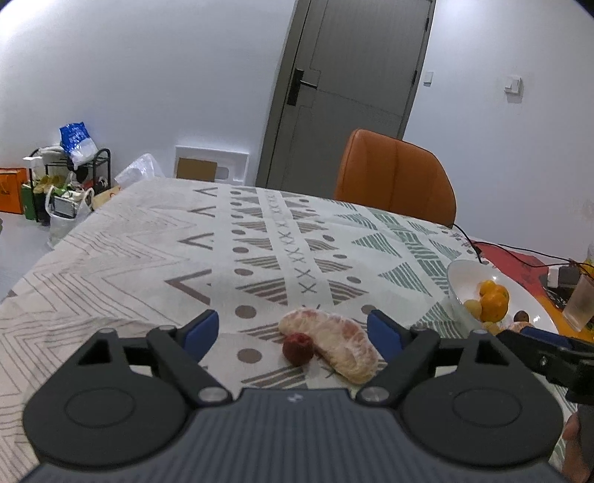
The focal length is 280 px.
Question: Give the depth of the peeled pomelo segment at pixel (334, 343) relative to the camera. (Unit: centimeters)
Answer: About 21.1 cm from the camera.

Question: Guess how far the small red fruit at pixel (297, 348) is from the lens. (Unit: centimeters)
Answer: It's roughly 19.6 cm from the lens.

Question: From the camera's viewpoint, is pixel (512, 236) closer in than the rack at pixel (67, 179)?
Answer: yes

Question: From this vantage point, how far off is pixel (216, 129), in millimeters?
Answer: Pixel (216, 129) sits about 1529 mm away.

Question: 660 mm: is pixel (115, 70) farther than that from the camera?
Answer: yes

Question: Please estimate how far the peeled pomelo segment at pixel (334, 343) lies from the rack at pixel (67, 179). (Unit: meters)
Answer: Somewhere around 1.923 m.

